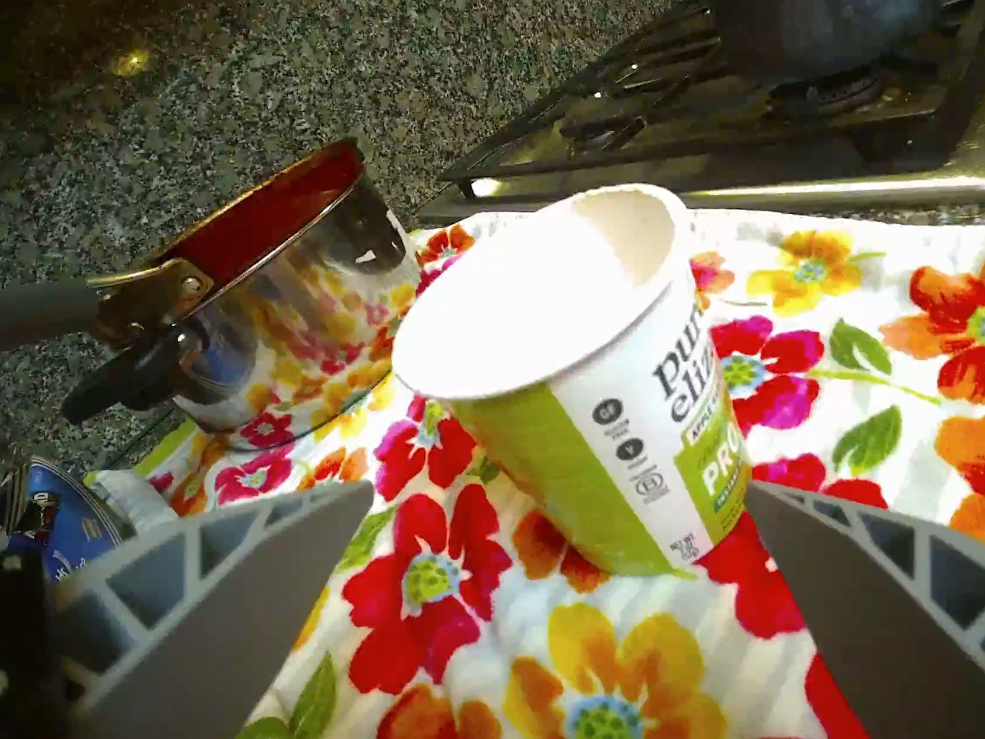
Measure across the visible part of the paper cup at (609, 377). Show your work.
True size ≈ 6.7 cm
Endpoints: (513, 478), (695, 289)
Apparent size = sqrt((695 - 513)^2 + (478 - 289)^2) = 262 px
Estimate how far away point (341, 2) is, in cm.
56.7
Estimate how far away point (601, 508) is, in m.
0.149
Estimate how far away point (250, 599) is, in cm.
7.6
